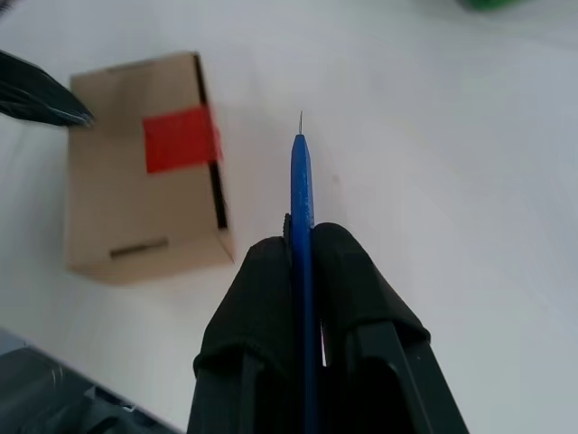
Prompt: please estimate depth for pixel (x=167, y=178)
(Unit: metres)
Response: 0.226

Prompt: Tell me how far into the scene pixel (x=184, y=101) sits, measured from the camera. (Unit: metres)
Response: 0.248

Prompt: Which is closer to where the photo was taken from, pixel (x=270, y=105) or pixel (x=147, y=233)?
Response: pixel (x=147, y=233)

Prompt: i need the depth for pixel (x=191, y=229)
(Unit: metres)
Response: 0.213

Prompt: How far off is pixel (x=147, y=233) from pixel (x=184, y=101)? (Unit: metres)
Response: 0.097

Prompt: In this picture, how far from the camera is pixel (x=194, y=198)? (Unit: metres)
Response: 0.220

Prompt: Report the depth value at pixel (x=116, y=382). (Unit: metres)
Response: 0.236

